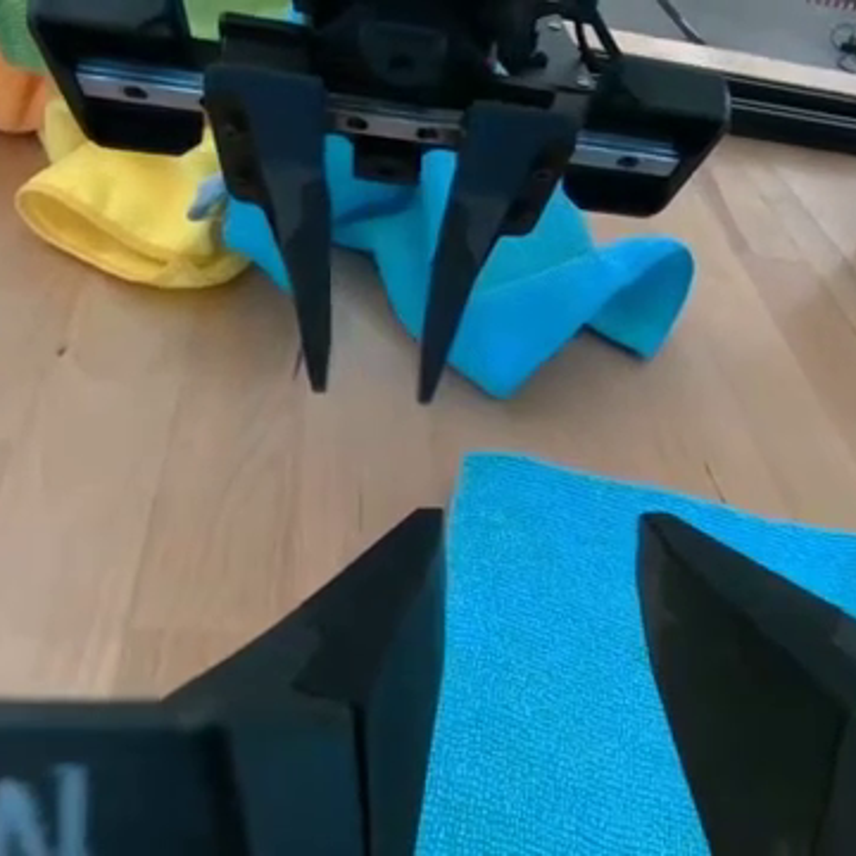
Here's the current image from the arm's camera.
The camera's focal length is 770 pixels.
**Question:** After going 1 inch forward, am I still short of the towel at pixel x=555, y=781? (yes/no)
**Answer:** Yes.

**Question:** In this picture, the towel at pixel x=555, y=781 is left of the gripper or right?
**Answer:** Right.

